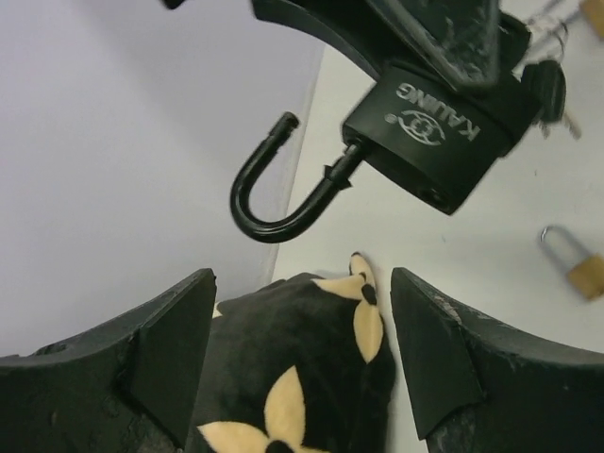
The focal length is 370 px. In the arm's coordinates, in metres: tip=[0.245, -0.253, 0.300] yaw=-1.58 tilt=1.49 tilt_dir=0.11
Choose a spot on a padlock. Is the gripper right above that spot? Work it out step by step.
Padlock: pixel (583, 268)
Going straight down, the gripper lands at: (597, 354)
Error right in the picture ≈ 0.019 m (measured parallel to the ground, though from here the point appears left of the landing spot)
Error up in the picture ≈ 0.062 m
Picture right, in the arm's axes = (cos(yaw), sin(yaw)) = (cos(-1.58), sin(-1.58)) = (-0.009, -1.000)
Picture up, in the arm's axes = (-sin(yaw), cos(yaw)) = (1.000, -0.009)
Move = error right · picture right + error up · picture up = 0.019 · (-0.009, -1.000) + 0.062 · (1.000, -0.009) = (0.062, -0.020) m
Target = tip + move = (0.245, -0.253) + (0.062, -0.020) = (0.307, -0.273) m
Distance to move = √(0.062² + (-0.020)²) = 0.065 m
Lined up (within 0.02 m)? 0.065 ≥ 0.02, so no
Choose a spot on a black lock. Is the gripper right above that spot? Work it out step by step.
Black lock: pixel (432, 139)
Going straight down, the gripper lands at: (597, 354)
Error right in the picture ≈ 0.065 m (measured parallel to the ground, though from here the point appears left of the landing spot)
Error up in the picture ≈ 0.027 m
Picture right, in the arm's axes = (cos(yaw), sin(yaw)) = (cos(-1.58), sin(-1.58)) = (-0.009, -1.000)
Picture up, in the arm's axes = (-sin(yaw), cos(yaw)) = (1.000, -0.009)
Move = error right · picture right + error up · picture up = 0.065 · (-0.009, -1.000) + 0.027 · (1.000, -0.009) = (0.026, -0.065) m
Target = tip + move = (0.245, -0.253) + (0.026, -0.065) = (0.271, -0.318) m
Distance to move = √(0.026² + (-0.065)²) = 0.070 m
Lined up (within 0.02 m)? 0.070 ≥ 0.02, so no
